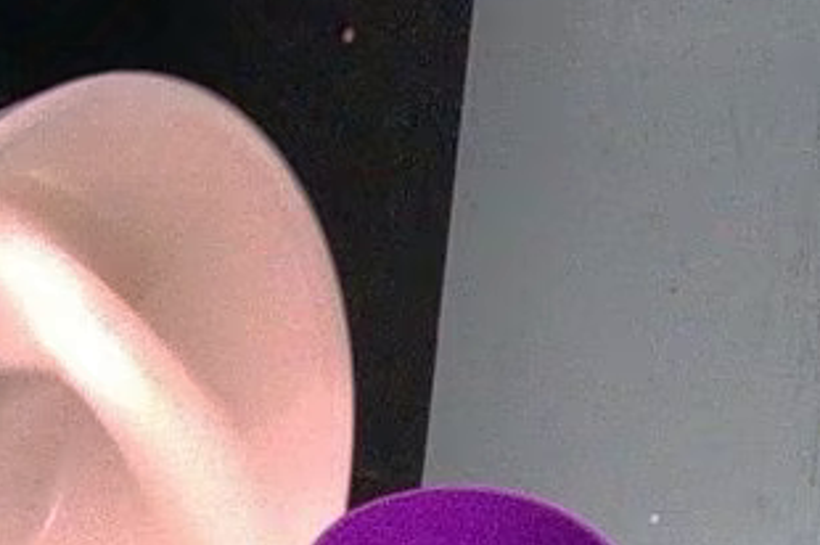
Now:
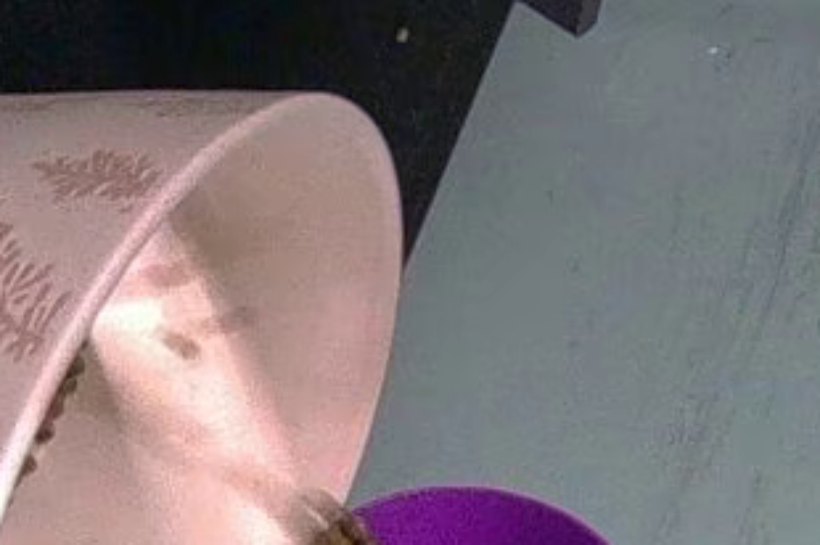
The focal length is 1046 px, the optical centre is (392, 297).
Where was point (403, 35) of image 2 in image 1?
[349, 35]
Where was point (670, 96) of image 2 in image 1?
[696, 17]
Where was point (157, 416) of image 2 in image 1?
[152, 441]
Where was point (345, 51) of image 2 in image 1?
[287, 64]
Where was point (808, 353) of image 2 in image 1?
out of view
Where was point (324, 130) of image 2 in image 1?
[146, 110]
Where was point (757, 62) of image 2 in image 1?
out of view
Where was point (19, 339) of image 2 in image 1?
out of view
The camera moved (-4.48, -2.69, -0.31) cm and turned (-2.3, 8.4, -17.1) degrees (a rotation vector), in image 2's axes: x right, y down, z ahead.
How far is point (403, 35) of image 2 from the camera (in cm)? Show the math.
Match in image 1: (349, 35)
Lens distortion: small
Corrected for the turn = (349, 35) rotated by (2.3, -8.4, 17.1) degrees = (282, -37)
Disparity in x = 282 − 403 = -121 px
Pixels from centre = 282 − 392 = -110 px
Depth = (focal length × move right − pixels from centre × move ahead) / disparity = (1046 × (-4.48) − (-110) × (-0.31)) / (-121) = (-4686.08 − 34.1) / (-121) = -4720.18 / (-121) = 39.0 cm
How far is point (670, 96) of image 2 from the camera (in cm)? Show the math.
Match in image 1: (696, 17)
Lens distortion: small
Corrected for the turn = (696, 17) rotated by (2.3, -8.4, 17.1) degrees = (612, 60)
Disparity in x = 612 − 670 = -58 px
Pixels from centre = 612 − 392 = 220 px
Depth = (focal length × move right − pixels from centre × move ahead) / disparity = (1046 × (-4.48) − 220 × (-0.31)) / (-58) = (-4686.08 − (-68.2)) / (-58) = -4617.88 / (-58) = 79.6 cm
